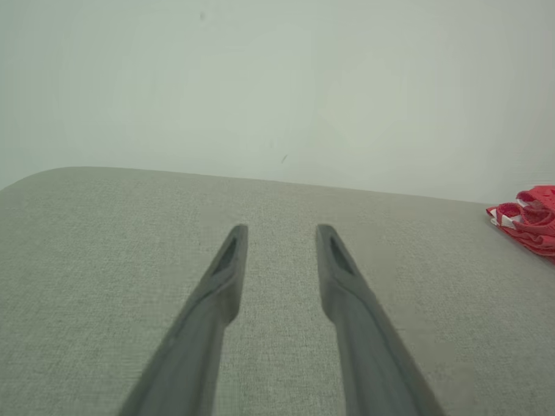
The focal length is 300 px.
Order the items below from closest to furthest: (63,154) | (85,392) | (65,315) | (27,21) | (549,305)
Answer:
(85,392)
(65,315)
(549,305)
(27,21)
(63,154)

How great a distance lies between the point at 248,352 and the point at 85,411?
11.0 cm

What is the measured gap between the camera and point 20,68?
0.51m

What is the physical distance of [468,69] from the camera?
1.995ft

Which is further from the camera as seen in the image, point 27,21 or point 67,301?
point 27,21

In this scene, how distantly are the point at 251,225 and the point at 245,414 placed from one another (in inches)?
8.38

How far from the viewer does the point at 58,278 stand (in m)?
0.25

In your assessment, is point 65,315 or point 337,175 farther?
point 337,175

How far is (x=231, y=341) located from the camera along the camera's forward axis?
0.736 ft

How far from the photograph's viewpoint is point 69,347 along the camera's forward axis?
0.654 ft

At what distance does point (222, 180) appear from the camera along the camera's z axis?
1.576ft

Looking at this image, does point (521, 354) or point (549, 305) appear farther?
point (549, 305)

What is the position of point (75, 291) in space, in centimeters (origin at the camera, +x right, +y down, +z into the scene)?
(-17.1, 7.1, 24.1)

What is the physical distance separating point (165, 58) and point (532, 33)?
2.416 ft

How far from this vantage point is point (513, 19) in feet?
1.88

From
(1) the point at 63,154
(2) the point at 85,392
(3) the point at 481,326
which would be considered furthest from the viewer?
(1) the point at 63,154

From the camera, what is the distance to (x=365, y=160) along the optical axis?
673 millimetres

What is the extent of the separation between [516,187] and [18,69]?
113.3cm

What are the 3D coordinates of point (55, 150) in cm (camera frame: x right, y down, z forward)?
(-44.7, -11.5, 58.4)

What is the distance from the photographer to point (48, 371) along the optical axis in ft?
0.60

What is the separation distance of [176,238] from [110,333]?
125mm

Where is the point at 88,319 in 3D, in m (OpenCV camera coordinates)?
(-0.148, 0.087, 0.221)

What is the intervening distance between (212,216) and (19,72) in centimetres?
47.8
